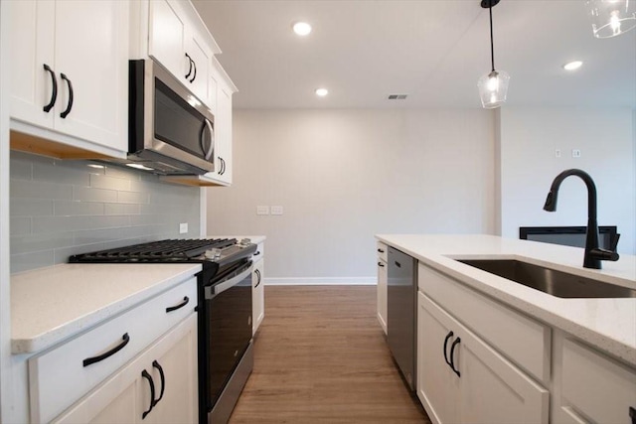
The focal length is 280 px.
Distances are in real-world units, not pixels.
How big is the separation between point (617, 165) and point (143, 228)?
616 cm

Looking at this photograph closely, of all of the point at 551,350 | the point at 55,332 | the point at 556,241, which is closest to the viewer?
the point at 55,332

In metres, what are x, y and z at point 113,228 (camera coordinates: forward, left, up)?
(1.51, 1.11, -0.09)

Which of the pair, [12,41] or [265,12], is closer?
[12,41]

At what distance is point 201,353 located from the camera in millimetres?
1184

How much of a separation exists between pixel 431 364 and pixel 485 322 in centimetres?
59

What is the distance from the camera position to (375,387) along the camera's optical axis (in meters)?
1.78

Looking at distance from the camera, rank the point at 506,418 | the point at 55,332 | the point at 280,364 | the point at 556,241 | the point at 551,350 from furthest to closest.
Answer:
the point at 556,241 > the point at 280,364 > the point at 506,418 > the point at 551,350 > the point at 55,332

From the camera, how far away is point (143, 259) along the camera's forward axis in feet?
4.02

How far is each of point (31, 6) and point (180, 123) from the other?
0.70m

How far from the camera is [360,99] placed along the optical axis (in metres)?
3.85

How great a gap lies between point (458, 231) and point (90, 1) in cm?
457

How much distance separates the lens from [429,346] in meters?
1.38

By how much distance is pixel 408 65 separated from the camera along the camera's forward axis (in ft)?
9.72

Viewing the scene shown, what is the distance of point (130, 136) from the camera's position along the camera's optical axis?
3.92 ft

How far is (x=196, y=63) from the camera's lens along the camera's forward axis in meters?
1.71

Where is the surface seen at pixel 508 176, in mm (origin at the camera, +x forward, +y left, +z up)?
(4148, -2838, 534)

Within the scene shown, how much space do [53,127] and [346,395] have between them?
6.26 feet

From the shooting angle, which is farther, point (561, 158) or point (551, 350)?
point (561, 158)

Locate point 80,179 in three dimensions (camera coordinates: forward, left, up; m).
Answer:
(1.29, 1.10, 0.15)

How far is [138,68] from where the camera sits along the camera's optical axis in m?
1.19

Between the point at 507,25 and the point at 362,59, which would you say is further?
the point at 362,59

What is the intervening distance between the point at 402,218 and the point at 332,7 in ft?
9.75
